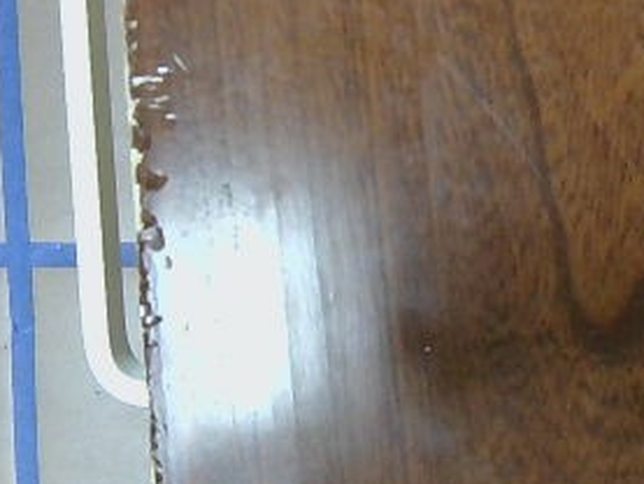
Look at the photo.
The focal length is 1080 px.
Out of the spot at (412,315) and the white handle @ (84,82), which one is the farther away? The white handle @ (84,82).
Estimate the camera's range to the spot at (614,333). Roughly 22.4 cm.
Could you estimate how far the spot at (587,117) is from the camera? Roughly 22.1 cm.
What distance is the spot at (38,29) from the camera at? Roughly 45.9 cm.
